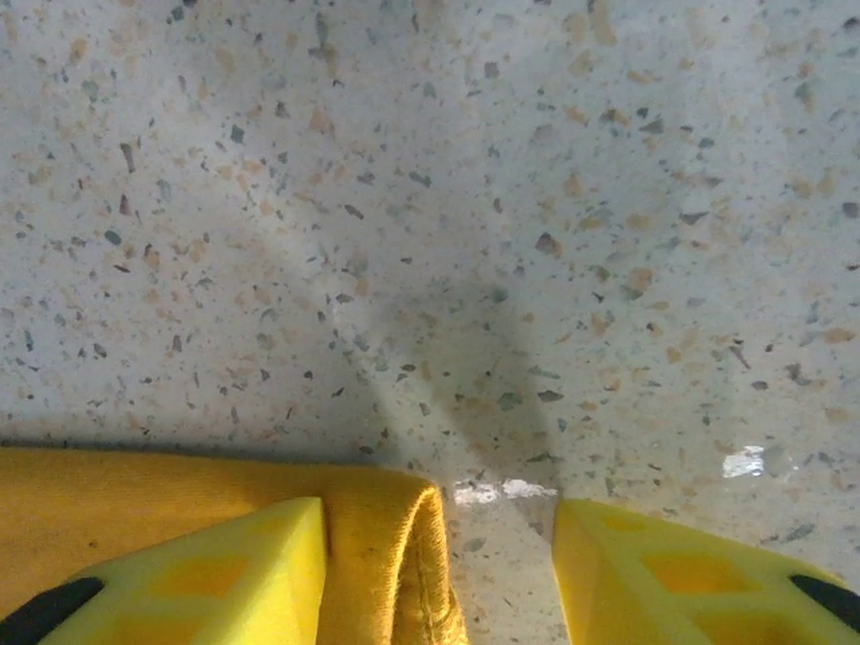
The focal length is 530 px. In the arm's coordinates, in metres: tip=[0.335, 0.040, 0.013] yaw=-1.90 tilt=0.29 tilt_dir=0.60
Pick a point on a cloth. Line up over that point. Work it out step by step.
Cloth: pixel (78, 509)
Spot straight below the gripper: (439, 523)
Gap right in the image ≈ -0.073 m
Gap up in the image ≈ -0.004 m
Image right, in the arm's axes = (cos(yaw), sin(yaw)) = (cos(-1.90), sin(-1.90)) = (-0.323, -0.946)
Image up, in the arm's axes = (-sin(yaw), cos(yaw)) = (0.946, -0.323)
Move = gap right × image right + gap up × image up = -0.073 × (-0.323, -0.946) + (-0.004) × (0.946, -0.323) = (0.020, 0.070) m
Target = tip + move = (0.335, 0.040) + (0.020, 0.070) = (0.355, 0.110) m
Distance to move = √(0.020² + 0.070²) = 0.073 m
Already lined up (within 0.02 m)? 0.073 ≥ 0.02, so no
